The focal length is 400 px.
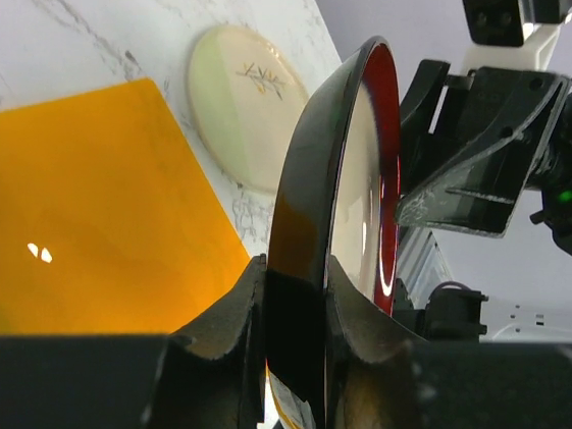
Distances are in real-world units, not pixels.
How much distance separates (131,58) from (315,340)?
0.354 m

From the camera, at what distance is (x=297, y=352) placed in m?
0.109

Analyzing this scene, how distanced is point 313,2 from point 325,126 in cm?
62.0

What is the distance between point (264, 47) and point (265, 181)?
0.189m

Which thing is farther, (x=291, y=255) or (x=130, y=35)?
(x=130, y=35)

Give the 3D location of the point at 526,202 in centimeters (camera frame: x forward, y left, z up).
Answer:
(70.6, -43.8, 2.2)

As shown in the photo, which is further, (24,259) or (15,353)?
(24,259)

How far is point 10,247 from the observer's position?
259mm

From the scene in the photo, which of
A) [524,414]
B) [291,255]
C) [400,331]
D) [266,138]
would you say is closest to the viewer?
[524,414]

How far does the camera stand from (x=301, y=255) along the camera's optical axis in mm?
112

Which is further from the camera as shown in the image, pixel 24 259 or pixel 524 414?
pixel 24 259

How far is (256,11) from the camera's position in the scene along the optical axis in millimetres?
529

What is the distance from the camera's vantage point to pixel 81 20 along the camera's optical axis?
1.121ft

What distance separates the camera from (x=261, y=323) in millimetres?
84

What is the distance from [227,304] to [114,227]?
0.257 meters

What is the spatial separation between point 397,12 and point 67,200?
60.8cm

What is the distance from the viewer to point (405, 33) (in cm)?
67.6

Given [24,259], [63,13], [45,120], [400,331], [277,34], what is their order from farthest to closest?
[277,34] > [63,13] > [45,120] > [24,259] > [400,331]

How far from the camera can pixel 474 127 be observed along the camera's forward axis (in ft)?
0.859

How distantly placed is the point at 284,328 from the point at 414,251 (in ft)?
2.231

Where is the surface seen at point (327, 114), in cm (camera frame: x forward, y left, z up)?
(12.7, -1.3, 3.2)

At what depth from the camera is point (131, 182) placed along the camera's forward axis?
0.342 m

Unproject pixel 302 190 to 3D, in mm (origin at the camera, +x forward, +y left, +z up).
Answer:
(117, -5, 7)
